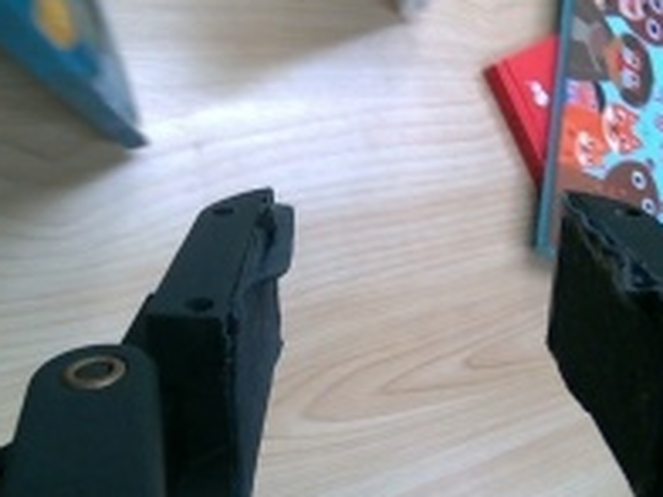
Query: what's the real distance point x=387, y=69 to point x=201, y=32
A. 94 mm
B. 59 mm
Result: A. 94 mm
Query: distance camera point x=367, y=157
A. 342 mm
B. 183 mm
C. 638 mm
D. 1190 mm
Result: A. 342 mm
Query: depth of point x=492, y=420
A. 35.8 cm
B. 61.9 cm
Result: A. 35.8 cm
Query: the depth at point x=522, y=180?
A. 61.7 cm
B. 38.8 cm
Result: B. 38.8 cm
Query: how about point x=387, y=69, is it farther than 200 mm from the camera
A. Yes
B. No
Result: A. Yes
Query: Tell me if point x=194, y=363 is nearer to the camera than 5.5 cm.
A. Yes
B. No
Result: B. No
